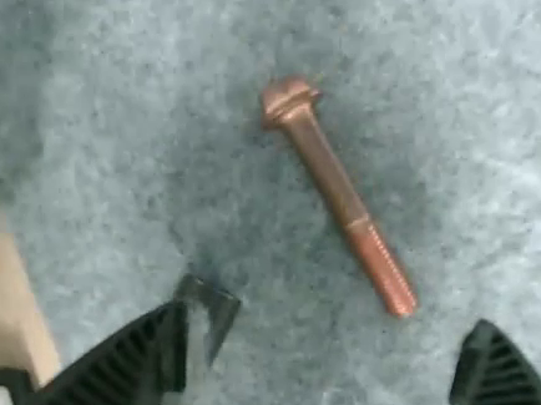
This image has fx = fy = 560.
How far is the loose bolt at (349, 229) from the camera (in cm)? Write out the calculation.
Actual span ~ 7.0 cm
Endpoints: (278, 82), (389, 312)
Apparent span = sqrt((389 - 278)**2 + (312 - 82)**2) = 255 px
Depth = focal length * actual span / apparent span = 560 * 7.0 / 255 = 15.4 cm
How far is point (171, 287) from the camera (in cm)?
15.8
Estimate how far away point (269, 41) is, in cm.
16.7
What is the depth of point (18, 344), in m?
0.16
